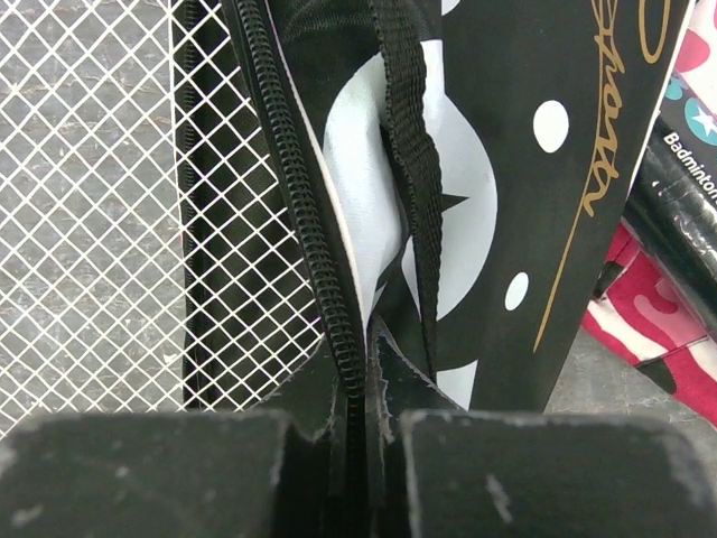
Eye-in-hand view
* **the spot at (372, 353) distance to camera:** 11 centimetres
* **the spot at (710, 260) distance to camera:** 23 centimetres
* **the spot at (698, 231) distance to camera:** 23 centimetres
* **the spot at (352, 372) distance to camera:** 10 centimetres
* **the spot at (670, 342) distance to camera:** 29 centimetres
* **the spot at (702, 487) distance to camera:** 3 centimetres
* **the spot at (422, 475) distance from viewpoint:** 3 centimetres
